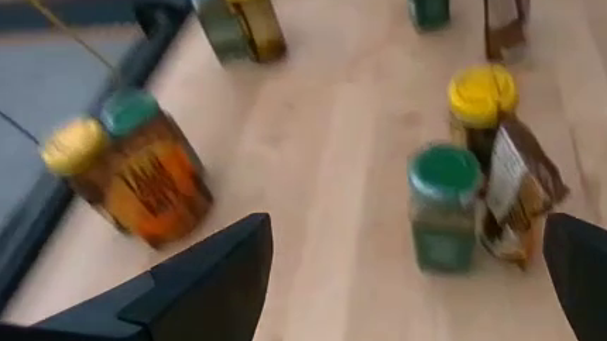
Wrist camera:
(1) What's the distance from my viewpoint to the separate green-lidded jar located at (x=443, y=169)?
Solution: It's roughly 284 millimeters from the lens.
(2) What is the lateral distance, with direction, from the gripper tips to the separate green-lidded jar located at (x=443, y=169)?
Solution: Looks like 38 millimeters right.
(3) Do you need to move left to be aligned with the yellow lid located at (x=482, y=86)? Reply YES or NO.
Solution: NO
(4) Distance the end effector must still advance to come level with the yellow lid located at (x=482, y=86)?
Solution: 227 millimeters or so.
